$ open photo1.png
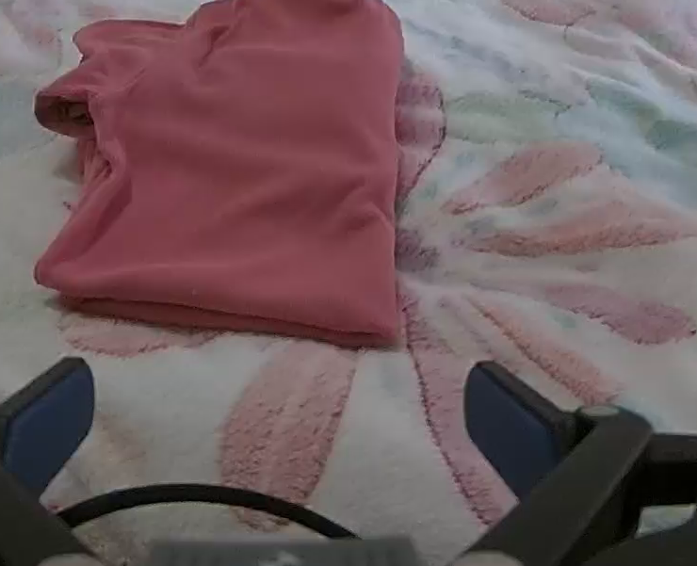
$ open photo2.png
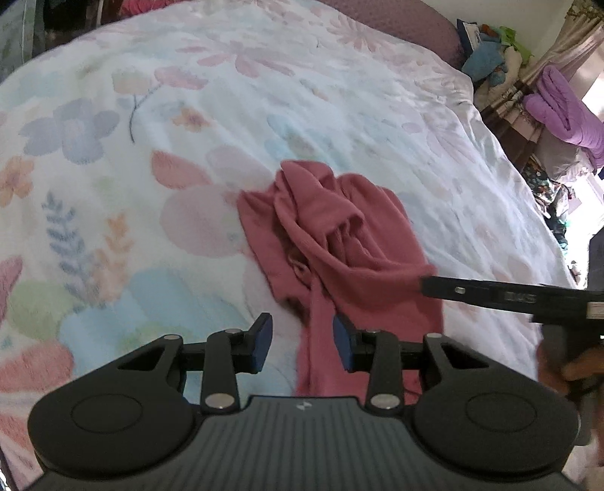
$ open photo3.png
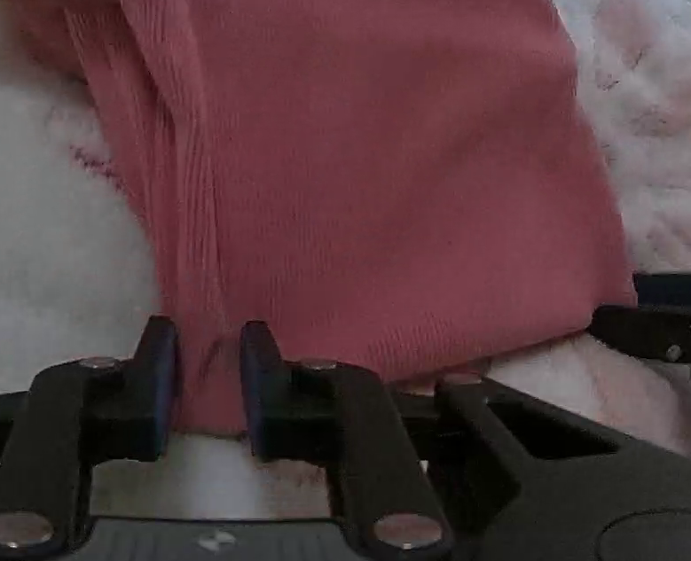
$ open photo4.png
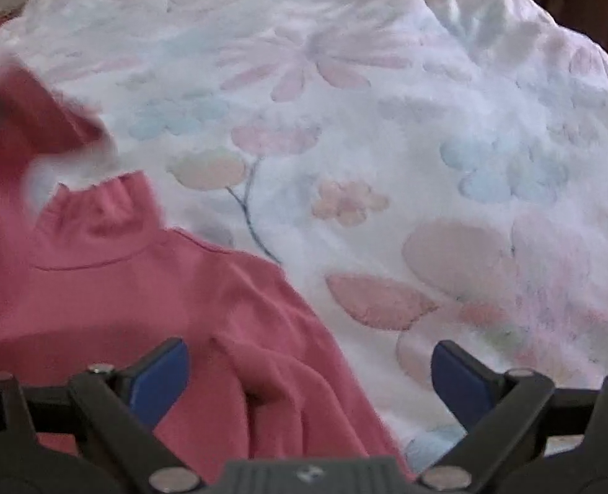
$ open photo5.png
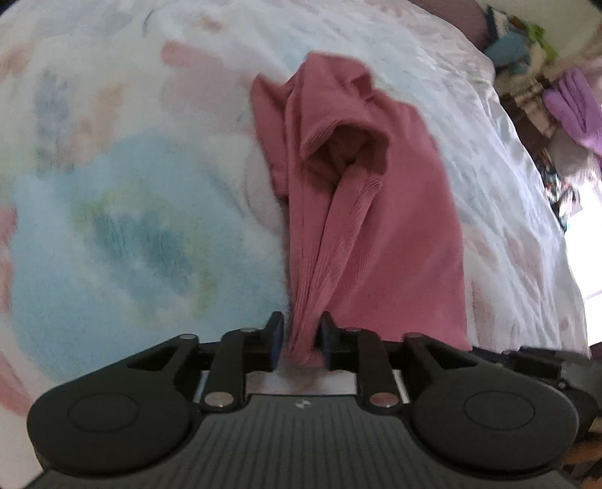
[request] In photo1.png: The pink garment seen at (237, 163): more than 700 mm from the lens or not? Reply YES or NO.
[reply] NO
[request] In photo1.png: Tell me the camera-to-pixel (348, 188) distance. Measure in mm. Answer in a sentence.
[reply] Looking through the camera, pixel (348, 188) is about 392 mm away.
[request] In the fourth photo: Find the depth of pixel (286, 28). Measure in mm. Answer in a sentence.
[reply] The estimated depth of pixel (286, 28) from the camera is 898 mm.
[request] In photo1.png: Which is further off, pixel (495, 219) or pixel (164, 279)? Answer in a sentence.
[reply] For pixel (495, 219) versus pixel (164, 279), the deeper object is pixel (495, 219).
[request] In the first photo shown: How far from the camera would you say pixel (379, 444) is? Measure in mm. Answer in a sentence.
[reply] The depth of pixel (379, 444) is 300 mm.
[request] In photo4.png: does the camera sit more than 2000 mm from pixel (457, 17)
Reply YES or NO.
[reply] NO
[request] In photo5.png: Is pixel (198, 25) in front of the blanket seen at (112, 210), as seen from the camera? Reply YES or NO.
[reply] NO
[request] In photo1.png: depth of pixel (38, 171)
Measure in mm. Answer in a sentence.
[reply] Measured from the camera, pixel (38, 171) is 430 mm away.
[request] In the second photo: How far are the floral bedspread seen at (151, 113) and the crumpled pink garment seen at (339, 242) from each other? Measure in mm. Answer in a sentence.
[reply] The distance from the floral bedspread seen at (151, 113) to the crumpled pink garment seen at (339, 242) is 359 mm.
